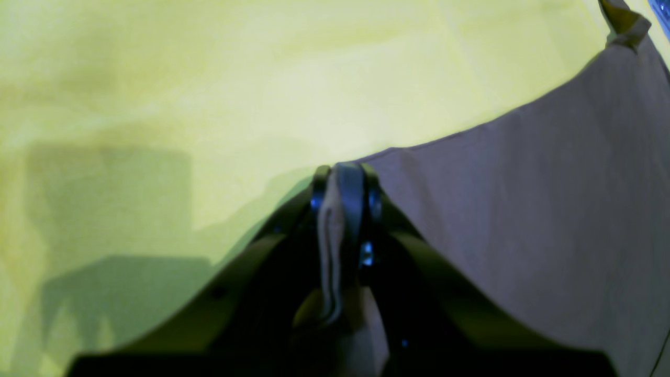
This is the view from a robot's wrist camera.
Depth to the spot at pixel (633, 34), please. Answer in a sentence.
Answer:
The scene depth at the spot at pixel (633, 34) is 243 millimetres.
